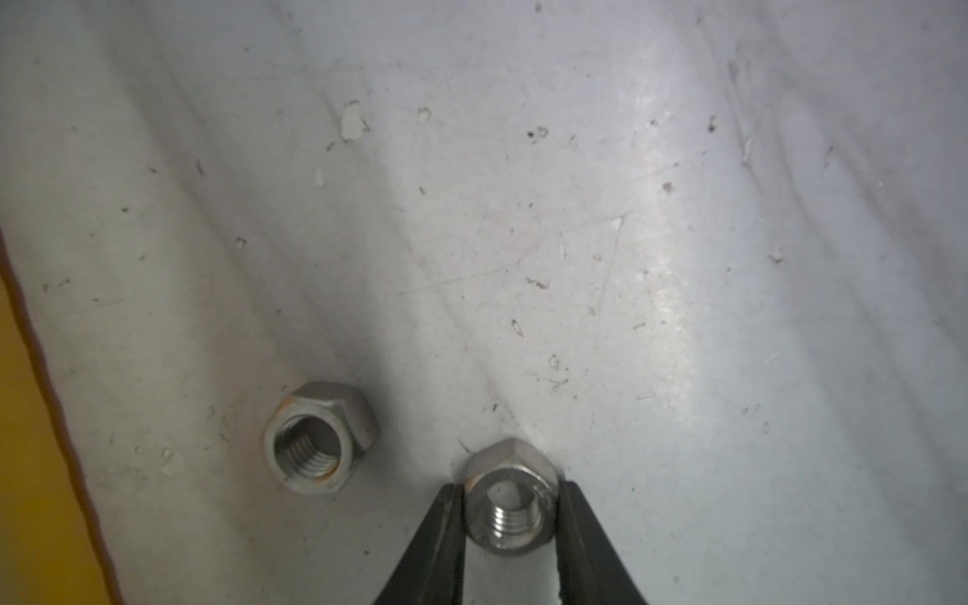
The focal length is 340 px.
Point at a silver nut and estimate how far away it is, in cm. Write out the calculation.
Position in the image: (508, 477)
Opposite edges: (465, 497), (557, 497)
Size in pixels = 557 - 465 = 92 px
Real size ≈ 2.3 cm
Distance from the camera = focal length * real size / size in pixels = 340 * 2.3 / 92 = 8.5 cm
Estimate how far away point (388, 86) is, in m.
0.083
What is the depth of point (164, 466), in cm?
9.3
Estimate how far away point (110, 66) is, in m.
0.081
